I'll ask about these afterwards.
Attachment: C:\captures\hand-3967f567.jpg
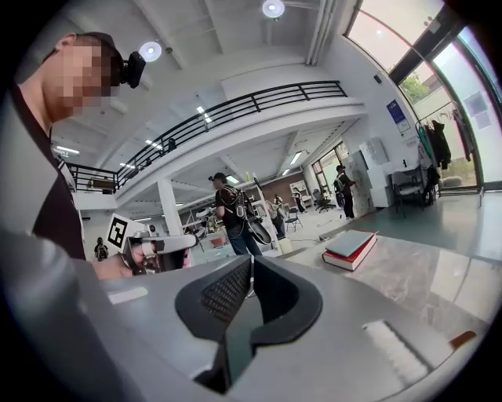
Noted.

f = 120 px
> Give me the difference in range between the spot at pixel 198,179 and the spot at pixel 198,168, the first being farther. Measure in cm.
Looks like 80 cm.
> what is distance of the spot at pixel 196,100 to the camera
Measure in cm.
Around 380 cm.
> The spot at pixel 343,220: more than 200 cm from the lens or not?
Yes
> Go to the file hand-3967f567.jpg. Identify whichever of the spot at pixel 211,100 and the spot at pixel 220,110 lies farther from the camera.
It's the spot at pixel 211,100.
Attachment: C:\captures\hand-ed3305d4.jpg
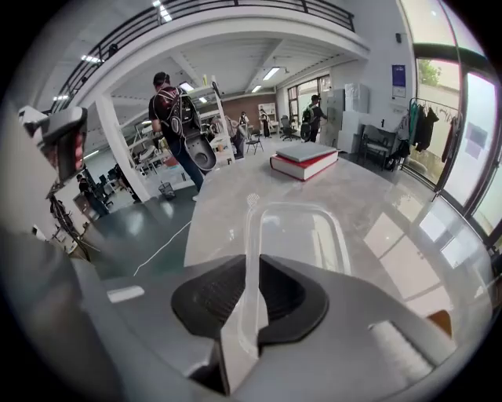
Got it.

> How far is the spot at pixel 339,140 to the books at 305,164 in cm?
Approximately 326 cm.
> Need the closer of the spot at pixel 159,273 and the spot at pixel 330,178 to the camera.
The spot at pixel 330,178 is closest.
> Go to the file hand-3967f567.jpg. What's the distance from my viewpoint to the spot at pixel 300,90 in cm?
228 cm, roughly.
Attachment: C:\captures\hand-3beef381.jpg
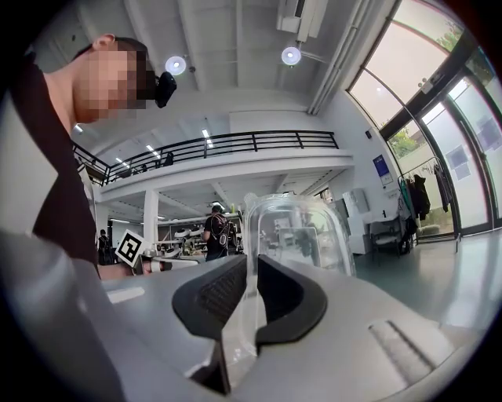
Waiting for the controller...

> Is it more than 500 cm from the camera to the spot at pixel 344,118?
No
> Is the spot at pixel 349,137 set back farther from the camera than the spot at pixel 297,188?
No
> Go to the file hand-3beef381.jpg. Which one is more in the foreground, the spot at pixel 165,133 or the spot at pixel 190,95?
Should be the spot at pixel 190,95.
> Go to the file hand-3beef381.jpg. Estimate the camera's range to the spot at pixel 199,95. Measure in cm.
Maybe 328 cm.
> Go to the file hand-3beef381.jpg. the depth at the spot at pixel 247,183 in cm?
It's 365 cm away.
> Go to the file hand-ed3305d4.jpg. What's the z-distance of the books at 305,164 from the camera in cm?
It's roughly 36 cm from the lens.
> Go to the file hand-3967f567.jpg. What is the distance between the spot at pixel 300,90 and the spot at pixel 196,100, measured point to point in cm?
~407 cm
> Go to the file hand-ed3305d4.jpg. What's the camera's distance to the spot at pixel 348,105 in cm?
189 cm.
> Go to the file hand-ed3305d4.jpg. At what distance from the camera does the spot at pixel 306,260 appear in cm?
Close to 19 cm.
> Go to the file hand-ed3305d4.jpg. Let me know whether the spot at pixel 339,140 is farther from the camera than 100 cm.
Yes
